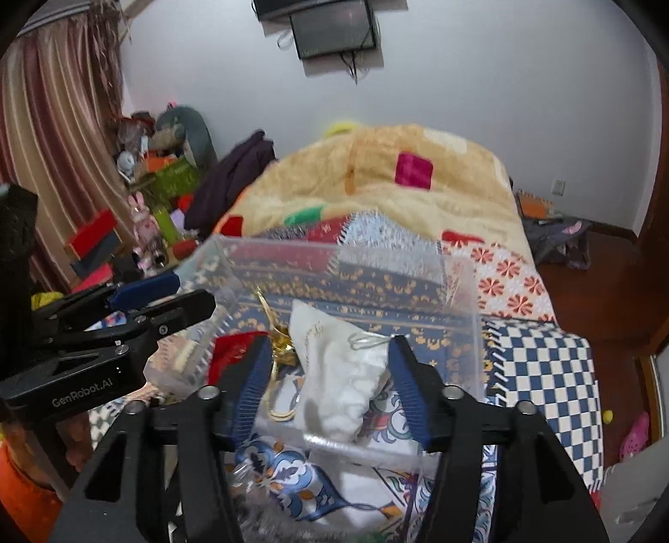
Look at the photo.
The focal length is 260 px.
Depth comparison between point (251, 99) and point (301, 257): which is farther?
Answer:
point (251, 99)
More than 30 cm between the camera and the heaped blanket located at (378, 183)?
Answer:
yep
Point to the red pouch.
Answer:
(233, 349)
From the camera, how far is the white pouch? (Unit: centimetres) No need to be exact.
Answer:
16 cm
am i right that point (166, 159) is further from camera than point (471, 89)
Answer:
yep
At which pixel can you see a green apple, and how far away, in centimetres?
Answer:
I can't spot any green apple.
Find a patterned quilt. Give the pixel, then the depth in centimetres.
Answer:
(544, 362), 18 cm
